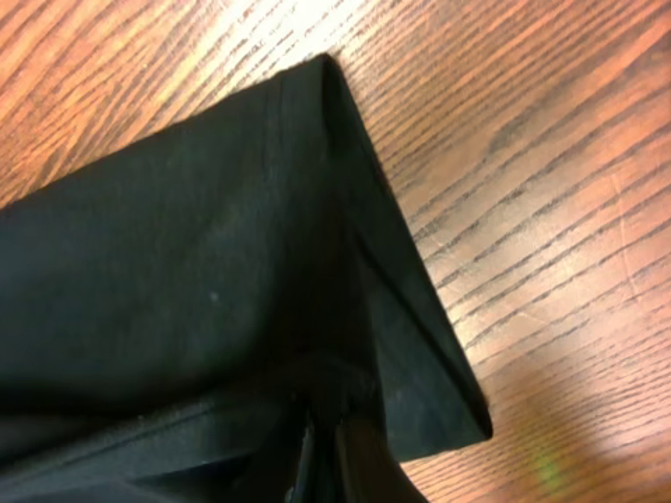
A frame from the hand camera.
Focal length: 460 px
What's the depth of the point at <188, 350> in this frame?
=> approximately 19.4 cm
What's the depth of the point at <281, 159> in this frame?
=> approximately 16.0 cm
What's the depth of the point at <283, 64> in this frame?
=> approximately 15.1 cm
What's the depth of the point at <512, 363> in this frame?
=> approximately 19.3 cm
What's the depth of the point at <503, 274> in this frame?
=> approximately 17.6 cm
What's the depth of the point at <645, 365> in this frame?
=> approximately 18.7 cm
